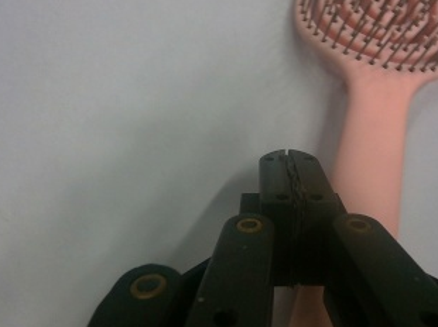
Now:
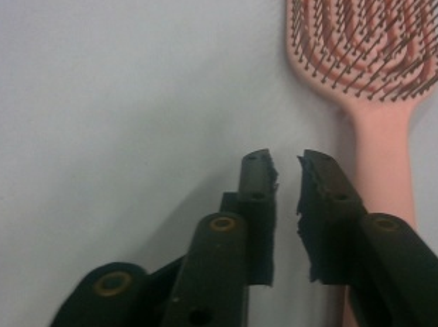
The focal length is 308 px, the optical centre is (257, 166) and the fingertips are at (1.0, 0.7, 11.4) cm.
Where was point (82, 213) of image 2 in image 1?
[93, 230]
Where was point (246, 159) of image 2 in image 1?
[263, 161]
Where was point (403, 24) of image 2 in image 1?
out of view
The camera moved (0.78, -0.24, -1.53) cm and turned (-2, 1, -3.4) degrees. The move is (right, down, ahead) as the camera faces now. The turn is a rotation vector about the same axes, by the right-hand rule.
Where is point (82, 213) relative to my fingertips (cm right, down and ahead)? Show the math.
In image 1: (93, 230)
Lens distortion: small
Corrected for the turn = (93, 230) rotated by (2, -1, 3.4) degrees = (84, 209)
Shift in y = 209 - 213 = -4 px, too small to triangulate
Depth ~ 12.9 cm
Right of the camera = (x - centre x) * depth / focal length = (82 - 257) * 12.9 / 308 = -7.3 cm
Down from the camera = (y - centre y) * depth / focal length = (213 - 166) * 12.9 / 308 = 2.0 cm
From the fingertips = (right, down, depth) - fingertips = (-7.3, 2.0, 12.9) - (1.0, 0.7, 11.4) = (-8.3, 1.3, 1.5) cm
If I closed now, would that point be between the fingertips? no
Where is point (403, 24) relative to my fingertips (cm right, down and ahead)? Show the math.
In image 1: out of view, so can't triangulate
Depth ~ 14.2 cm
Right of the camera = (x - centre x) * depth / focal length = (403 - 257) * 14.2 / 308 = 6.7 cm
Down from the camera = (y - centre y) * depth / focal length = (24 - 166) * 14.2 / 308 = -6.5 cm
From the fingertips = (right, down, depth) - fingertips = (6.7, -6.5, 14.2) - (1.0, 0.7, 11.4) = (5.7, -7.2, 2.8) cm
If I closed now, would that point be between the fingertips? no
